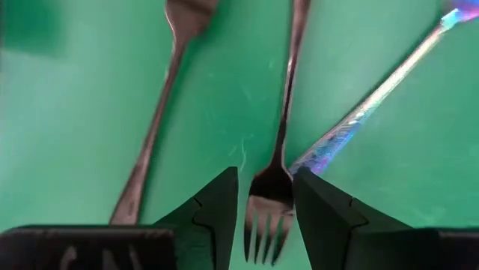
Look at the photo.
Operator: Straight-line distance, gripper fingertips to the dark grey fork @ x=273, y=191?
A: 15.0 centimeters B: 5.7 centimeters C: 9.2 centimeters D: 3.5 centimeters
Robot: D
